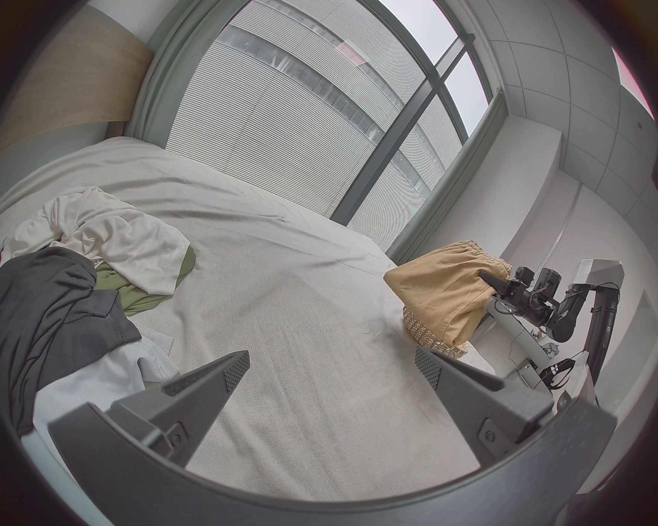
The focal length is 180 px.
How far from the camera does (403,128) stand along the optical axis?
3.688 feet

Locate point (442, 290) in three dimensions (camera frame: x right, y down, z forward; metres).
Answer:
(0.246, 0.058, 0.341)

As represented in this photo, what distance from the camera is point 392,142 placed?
3.875 ft

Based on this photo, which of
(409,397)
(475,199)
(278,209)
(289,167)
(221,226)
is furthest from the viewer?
(475,199)

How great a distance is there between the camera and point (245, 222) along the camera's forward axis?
500 millimetres

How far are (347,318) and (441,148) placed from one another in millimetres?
1940

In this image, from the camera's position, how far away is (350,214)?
143.0 cm

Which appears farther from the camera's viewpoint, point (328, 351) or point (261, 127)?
point (261, 127)

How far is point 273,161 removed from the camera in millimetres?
1033

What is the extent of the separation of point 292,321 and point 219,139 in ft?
3.689

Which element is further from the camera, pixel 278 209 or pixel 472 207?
pixel 472 207

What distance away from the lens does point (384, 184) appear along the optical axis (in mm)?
1397

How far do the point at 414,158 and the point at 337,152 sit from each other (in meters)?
0.732

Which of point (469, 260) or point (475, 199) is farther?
point (475, 199)

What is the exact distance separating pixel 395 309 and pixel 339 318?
307 mm

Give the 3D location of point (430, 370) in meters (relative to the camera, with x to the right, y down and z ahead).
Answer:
(0.052, 0.055, 0.074)

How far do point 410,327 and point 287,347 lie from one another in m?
0.400

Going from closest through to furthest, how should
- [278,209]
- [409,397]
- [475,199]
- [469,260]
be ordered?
1. [409,397]
2. [469,260]
3. [278,209]
4. [475,199]

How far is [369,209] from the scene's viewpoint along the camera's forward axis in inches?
58.66

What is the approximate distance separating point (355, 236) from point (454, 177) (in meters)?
1.350

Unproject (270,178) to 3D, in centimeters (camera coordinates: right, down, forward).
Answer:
(-38.5, -57.0, 108.8)

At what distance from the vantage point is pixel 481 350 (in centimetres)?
162.8

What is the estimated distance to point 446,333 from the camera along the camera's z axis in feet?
0.906
